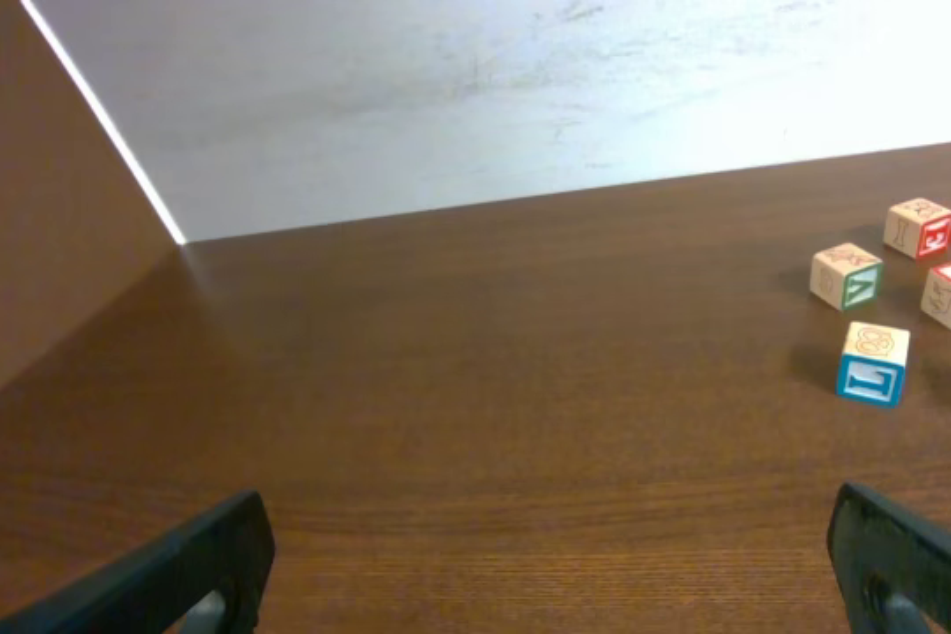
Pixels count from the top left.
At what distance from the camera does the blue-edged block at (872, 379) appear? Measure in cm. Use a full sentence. The camera depth at the blue-edged block at (872, 379) is 30.2 centimeters.
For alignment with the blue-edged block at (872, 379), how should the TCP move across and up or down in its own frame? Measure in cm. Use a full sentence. The sideways and vertical offset from the gripper's axis to the blue-edged block at (872, 379) is 17.0 centimeters to the right and 9.0 centimeters down.
